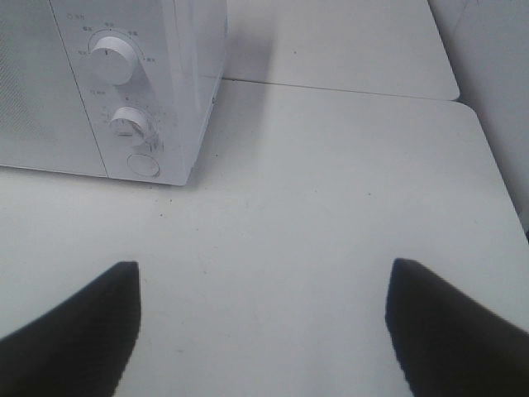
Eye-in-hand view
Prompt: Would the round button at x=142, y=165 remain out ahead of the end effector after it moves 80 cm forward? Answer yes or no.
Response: No

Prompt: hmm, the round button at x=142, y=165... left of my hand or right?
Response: left

